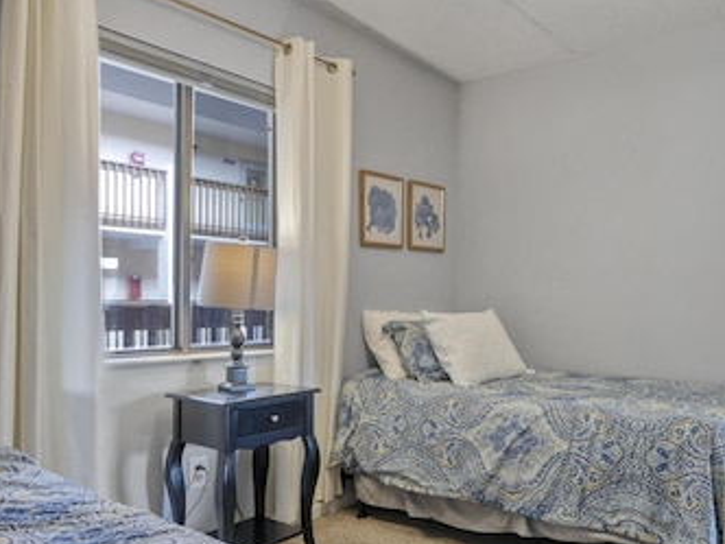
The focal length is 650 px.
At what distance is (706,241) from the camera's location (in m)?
3.11

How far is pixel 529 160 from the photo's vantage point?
386cm

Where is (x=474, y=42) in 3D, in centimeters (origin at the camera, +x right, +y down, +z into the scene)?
(64, -127, 358)

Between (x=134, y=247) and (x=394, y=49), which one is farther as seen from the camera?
(x=394, y=49)

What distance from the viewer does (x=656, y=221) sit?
10.8 ft

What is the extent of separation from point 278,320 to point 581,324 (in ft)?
5.62

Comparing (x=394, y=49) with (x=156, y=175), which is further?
(x=394, y=49)

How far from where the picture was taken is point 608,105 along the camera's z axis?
3529 millimetres

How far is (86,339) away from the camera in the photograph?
244 centimetres

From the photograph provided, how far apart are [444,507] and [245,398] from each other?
1.10 m

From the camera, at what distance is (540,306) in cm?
377

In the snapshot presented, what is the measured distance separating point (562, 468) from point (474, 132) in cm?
238

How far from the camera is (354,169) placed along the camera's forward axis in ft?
11.8

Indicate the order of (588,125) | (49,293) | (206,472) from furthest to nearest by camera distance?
(588,125)
(206,472)
(49,293)

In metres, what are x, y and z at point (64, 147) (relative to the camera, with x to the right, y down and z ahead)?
(-0.96, -0.41, 2.41)

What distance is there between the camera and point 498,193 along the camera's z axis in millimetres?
4011

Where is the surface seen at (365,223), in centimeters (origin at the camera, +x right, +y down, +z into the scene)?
(4, -26, 363)

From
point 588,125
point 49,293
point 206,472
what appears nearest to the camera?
point 49,293

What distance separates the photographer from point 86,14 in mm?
2463

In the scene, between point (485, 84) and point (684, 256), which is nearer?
point (684, 256)

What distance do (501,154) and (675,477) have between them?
2.39 meters

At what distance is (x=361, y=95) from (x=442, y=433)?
6.18 ft

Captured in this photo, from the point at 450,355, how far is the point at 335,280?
0.68 metres
